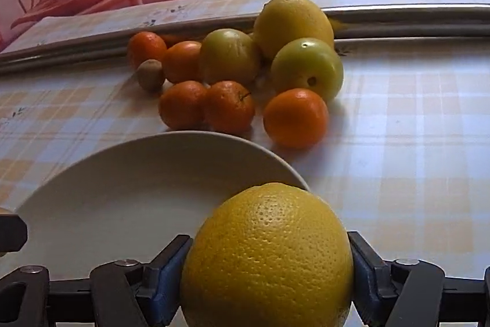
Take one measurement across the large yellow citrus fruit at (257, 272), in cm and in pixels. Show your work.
True span ≈ 4.3 cm
Opposite edges: (183, 272), (352, 272)
Span in the image = 352 - 183 = 169 px
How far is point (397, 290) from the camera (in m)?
0.092
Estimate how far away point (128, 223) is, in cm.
23.7
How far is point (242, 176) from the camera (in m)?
0.229
